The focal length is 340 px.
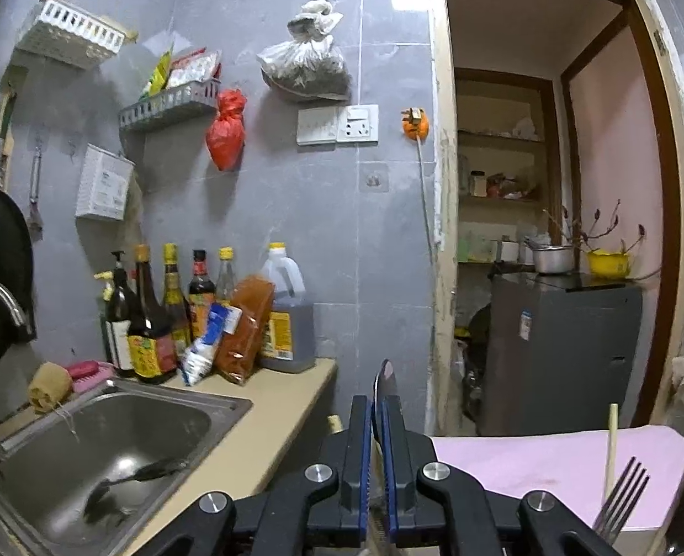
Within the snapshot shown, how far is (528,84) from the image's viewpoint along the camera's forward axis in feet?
5.34

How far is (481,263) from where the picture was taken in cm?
185.6

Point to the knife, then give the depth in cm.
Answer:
(384, 382), 12.6 cm

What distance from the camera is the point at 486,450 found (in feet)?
1.19

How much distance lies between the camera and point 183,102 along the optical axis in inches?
24.66

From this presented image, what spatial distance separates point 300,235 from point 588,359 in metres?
1.06

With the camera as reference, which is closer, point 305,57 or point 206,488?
point 206,488

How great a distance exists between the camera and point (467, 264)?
1.88 metres

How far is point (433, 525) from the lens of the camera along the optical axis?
5.8 centimetres

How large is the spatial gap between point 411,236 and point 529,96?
181.2 centimetres

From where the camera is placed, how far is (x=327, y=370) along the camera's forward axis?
0.67 metres

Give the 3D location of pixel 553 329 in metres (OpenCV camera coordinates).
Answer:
(0.707, 0.157, 0.970)

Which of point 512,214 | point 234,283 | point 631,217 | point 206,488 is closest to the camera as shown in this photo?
point 206,488

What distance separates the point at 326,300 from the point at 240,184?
33.1 cm

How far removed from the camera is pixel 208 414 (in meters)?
0.48

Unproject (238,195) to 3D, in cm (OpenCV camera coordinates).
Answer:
(-23.6, -19.2, 73.8)

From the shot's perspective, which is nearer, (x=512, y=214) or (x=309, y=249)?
(x=309, y=249)

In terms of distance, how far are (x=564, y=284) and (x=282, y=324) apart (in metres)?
1.01
